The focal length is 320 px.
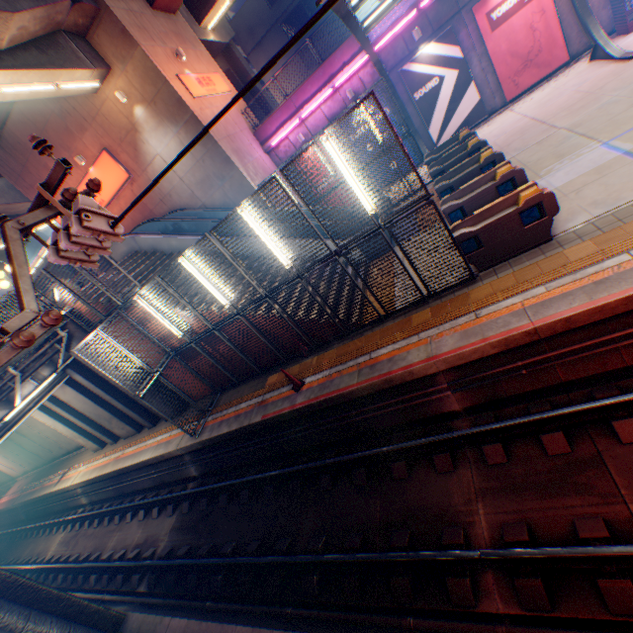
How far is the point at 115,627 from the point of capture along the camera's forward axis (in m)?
7.05

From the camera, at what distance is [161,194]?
1744cm

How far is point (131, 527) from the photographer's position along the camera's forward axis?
485 inches

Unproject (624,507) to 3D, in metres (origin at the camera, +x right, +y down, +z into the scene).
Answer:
(4.32, 2.68, 4.43)

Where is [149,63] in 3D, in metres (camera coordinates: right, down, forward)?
(-7.26, -11.00, 13.78)

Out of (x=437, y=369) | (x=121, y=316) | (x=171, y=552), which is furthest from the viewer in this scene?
(x=121, y=316)

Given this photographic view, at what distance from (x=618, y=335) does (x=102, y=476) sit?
19.7 meters

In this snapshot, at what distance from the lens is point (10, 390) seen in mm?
10406

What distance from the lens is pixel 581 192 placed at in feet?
25.6

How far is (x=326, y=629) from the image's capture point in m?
5.38

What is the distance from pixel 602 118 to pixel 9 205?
99.2 ft

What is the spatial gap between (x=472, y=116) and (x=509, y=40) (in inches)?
119

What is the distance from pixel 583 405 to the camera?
5.32 m

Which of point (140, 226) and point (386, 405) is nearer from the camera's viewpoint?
point (386, 405)

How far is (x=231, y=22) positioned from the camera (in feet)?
104

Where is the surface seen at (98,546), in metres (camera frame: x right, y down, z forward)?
(-8.86, 9.34, 12.85)

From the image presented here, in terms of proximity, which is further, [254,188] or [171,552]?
[254,188]

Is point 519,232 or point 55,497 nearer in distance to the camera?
point 519,232

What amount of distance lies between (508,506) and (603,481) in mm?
1412

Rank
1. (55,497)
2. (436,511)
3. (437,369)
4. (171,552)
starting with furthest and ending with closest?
(55,497), (171,552), (437,369), (436,511)

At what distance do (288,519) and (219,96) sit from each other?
2002 centimetres

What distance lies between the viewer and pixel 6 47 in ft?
34.2

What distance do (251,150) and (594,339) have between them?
17721mm
